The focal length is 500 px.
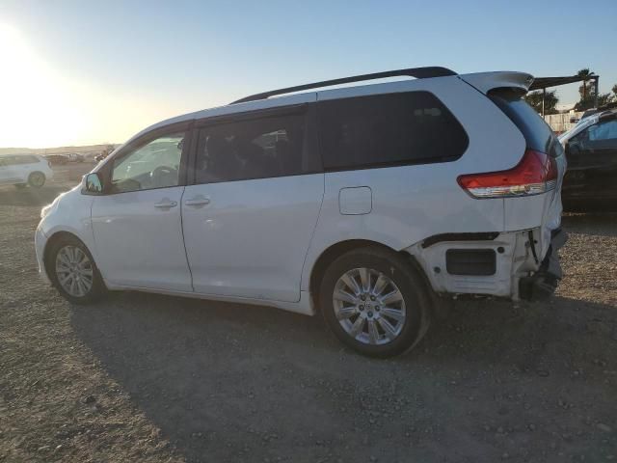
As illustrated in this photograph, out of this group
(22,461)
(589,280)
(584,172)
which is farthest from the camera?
(584,172)

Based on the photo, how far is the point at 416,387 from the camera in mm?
3223

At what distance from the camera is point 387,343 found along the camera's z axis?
3498 millimetres

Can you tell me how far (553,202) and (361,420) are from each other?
200 cm

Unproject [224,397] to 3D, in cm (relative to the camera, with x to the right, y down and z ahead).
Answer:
(-55, 108, 323)

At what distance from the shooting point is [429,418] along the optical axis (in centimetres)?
289

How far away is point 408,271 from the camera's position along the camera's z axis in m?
3.30

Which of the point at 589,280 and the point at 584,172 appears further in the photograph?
the point at 584,172

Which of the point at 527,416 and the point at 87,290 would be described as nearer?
the point at 527,416

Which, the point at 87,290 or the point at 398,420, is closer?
the point at 398,420

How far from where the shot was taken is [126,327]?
4.55 metres

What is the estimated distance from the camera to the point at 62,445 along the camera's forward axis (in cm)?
286

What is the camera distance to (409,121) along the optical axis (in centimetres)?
334

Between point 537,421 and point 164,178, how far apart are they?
3.32 metres

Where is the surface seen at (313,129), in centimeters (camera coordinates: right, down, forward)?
(4, -74, 365)

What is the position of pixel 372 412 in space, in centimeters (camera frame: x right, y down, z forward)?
(38, 108, 298)

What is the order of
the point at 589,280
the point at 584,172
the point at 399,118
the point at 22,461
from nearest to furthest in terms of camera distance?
the point at 22,461, the point at 399,118, the point at 589,280, the point at 584,172

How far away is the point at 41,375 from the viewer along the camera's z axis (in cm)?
372

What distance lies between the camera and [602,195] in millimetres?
7047

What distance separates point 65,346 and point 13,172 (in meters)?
20.8

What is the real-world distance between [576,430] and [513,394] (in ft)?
1.44

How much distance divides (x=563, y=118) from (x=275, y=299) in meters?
30.2

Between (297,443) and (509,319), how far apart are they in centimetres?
221
